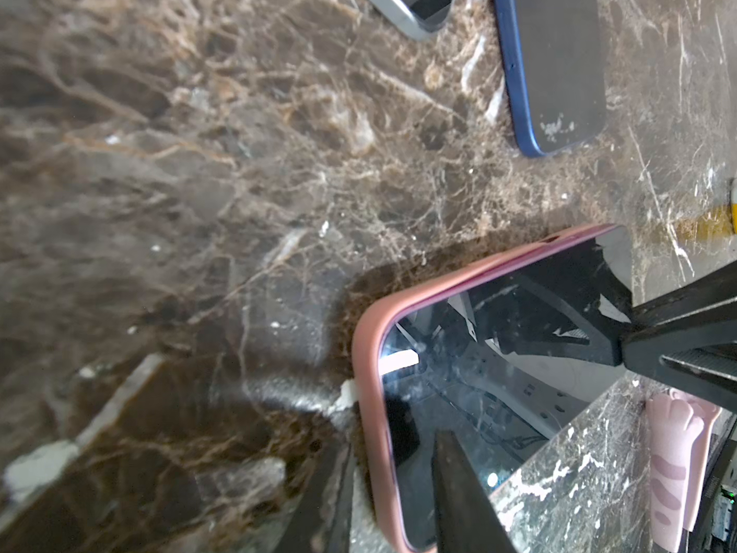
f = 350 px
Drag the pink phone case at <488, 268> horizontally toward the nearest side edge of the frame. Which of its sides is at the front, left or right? right
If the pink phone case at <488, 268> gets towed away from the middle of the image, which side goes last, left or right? left
